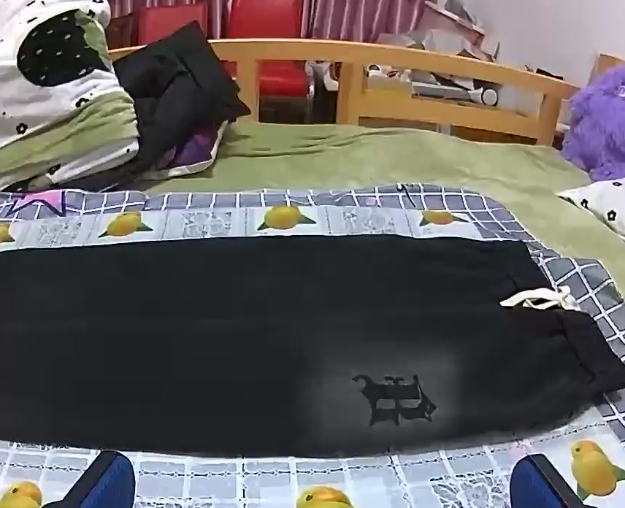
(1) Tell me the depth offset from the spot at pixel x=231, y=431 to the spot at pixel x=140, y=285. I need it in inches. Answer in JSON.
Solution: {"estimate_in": 6.6}
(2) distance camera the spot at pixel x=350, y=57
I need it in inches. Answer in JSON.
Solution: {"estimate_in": 44.3}
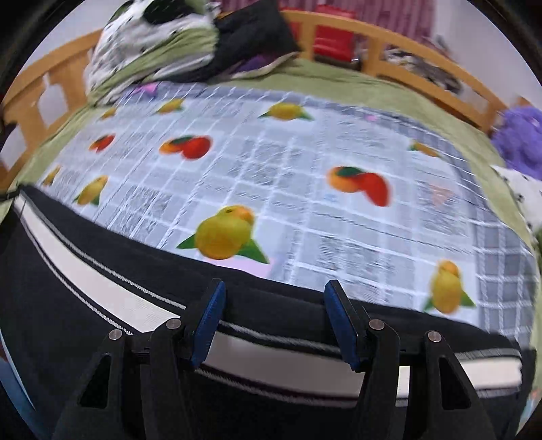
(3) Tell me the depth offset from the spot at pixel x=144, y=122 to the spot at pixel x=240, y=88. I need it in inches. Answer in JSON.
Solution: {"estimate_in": 2.9}
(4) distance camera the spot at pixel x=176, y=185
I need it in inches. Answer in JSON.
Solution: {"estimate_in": 8.9}
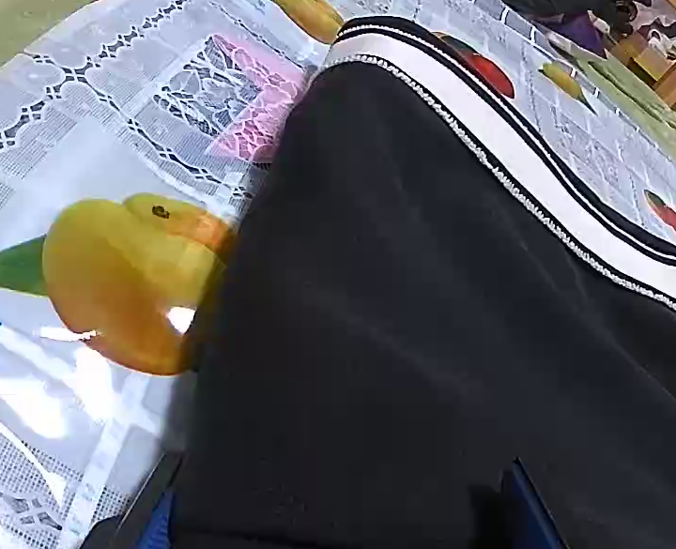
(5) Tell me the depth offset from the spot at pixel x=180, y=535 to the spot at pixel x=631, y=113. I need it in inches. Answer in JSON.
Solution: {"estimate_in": 28.2}
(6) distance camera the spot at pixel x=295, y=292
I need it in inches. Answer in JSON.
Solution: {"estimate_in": 5.3}
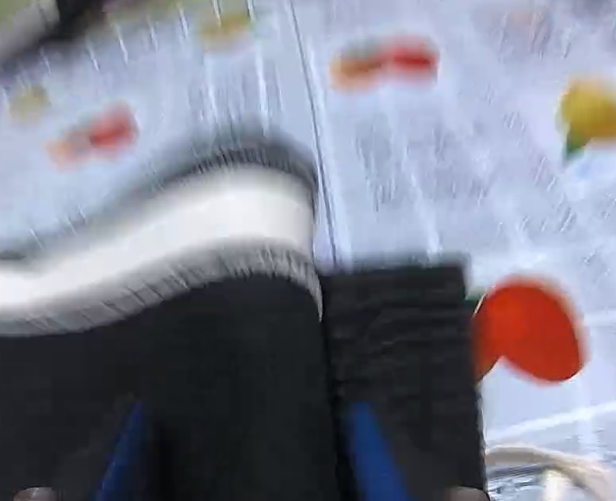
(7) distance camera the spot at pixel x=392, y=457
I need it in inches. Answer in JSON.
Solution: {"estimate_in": 3.8}
